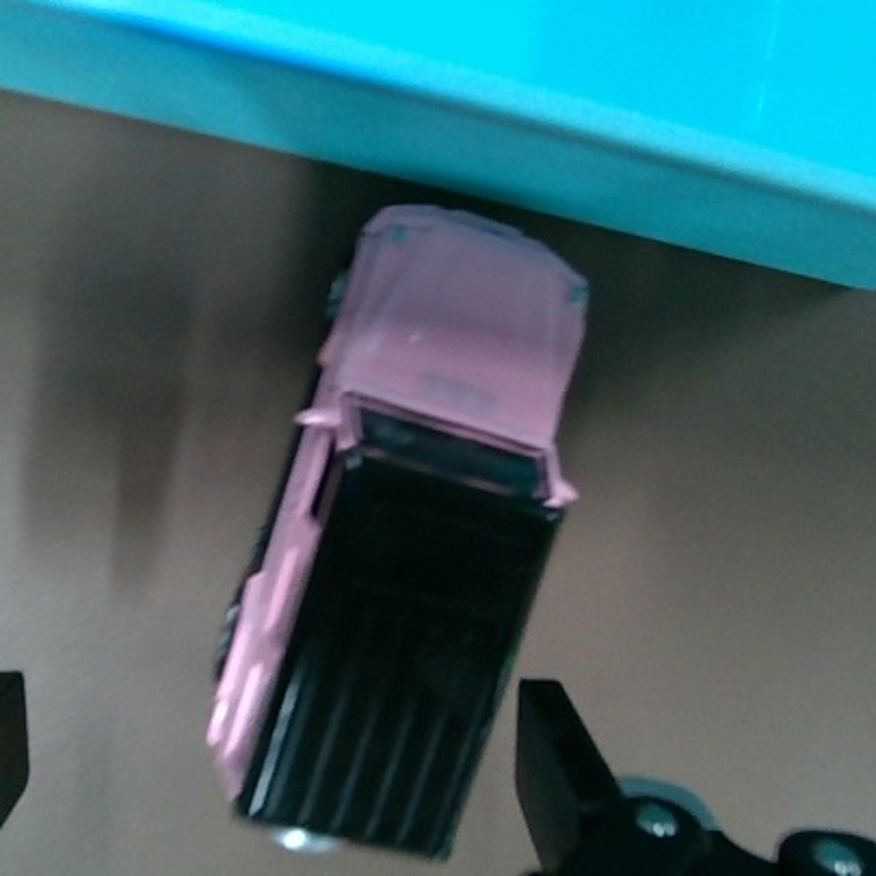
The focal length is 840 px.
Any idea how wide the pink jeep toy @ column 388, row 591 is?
5.4 cm
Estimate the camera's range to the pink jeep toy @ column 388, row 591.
15.2 cm
